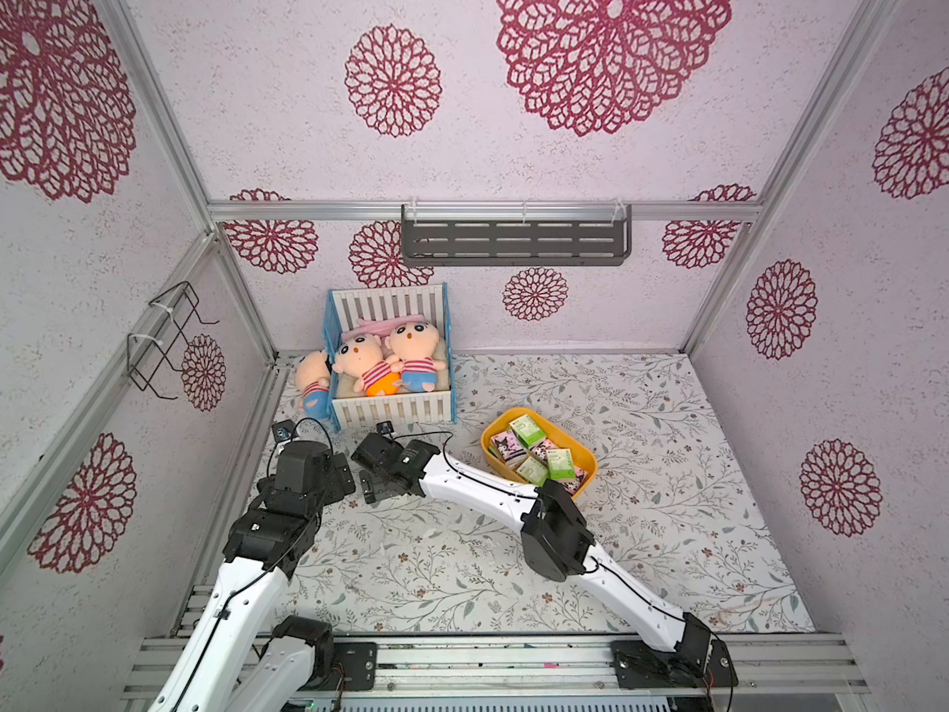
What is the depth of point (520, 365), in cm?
122.0
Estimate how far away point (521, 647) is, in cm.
78.7
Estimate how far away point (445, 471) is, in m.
0.674
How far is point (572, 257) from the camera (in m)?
0.962
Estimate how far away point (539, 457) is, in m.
1.001
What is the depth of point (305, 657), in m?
0.622
